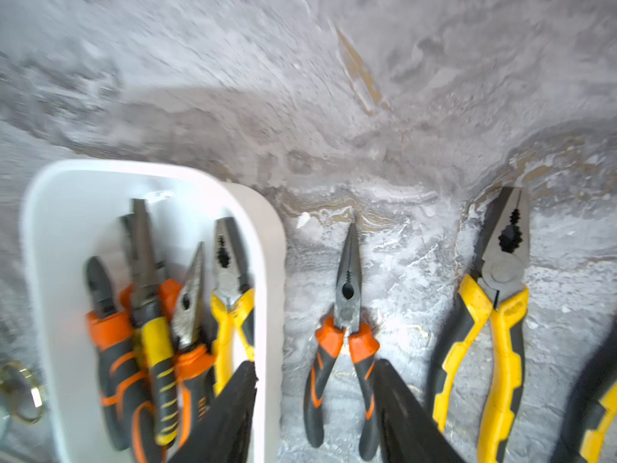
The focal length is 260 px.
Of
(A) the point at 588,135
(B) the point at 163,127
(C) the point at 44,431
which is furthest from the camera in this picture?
(C) the point at 44,431

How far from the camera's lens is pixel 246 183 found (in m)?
0.193

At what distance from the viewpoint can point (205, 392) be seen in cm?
20.0

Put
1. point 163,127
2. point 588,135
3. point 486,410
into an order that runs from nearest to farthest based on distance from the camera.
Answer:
1. point 588,135
2. point 486,410
3. point 163,127

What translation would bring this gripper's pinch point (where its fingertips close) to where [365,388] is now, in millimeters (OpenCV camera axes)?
(36, 53, 85)

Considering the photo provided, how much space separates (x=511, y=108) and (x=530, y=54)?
2.6 cm

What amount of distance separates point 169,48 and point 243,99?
6.8cm

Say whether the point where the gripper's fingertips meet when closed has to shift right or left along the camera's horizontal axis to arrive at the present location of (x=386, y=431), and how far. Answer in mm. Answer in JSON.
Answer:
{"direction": "right", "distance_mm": 19}

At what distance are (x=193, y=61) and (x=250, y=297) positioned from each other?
0.164 meters

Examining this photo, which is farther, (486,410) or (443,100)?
(486,410)

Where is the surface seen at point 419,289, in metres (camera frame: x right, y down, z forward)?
(0.075, 0.037, 0.173)

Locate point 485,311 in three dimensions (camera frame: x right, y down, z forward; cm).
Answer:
(10.4, 4.4, 14.8)

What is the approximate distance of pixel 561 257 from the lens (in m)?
0.148

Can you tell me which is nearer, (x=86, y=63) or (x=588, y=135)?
(x=588, y=135)

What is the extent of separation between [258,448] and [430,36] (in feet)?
0.790

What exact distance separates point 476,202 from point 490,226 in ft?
0.054

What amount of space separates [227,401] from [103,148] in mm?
236

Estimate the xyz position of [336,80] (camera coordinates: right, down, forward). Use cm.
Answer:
(1.8, -9.0, 16.4)

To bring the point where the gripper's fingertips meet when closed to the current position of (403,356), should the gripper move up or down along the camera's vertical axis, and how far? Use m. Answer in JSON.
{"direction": "down", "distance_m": 0.034}

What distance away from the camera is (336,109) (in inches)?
6.57

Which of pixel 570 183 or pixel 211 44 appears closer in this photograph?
pixel 570 183

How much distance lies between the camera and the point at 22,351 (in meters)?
0.307

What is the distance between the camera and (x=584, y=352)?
0.154 m

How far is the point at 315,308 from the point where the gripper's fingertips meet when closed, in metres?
0.102

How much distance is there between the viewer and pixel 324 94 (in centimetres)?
16.7

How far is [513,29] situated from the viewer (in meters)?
0.135

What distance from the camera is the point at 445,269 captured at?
0.167 metres
